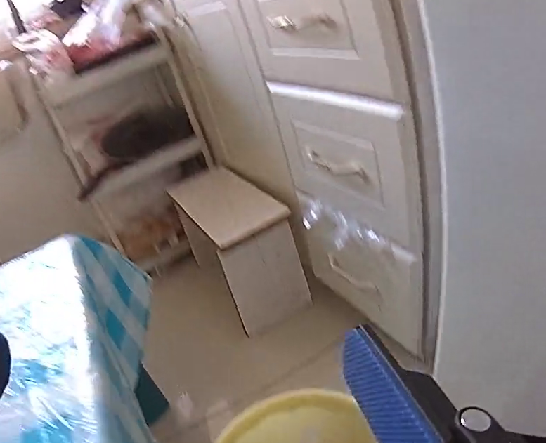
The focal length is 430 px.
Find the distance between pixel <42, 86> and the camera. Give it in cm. 95.8 centimetres
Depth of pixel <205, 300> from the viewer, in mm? 1118 millimetres
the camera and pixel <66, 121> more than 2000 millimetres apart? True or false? False
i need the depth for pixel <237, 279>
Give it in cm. 90.3 centimetres
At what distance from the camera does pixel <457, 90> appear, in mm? 256 millimetres
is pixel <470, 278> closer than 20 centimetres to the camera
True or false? False
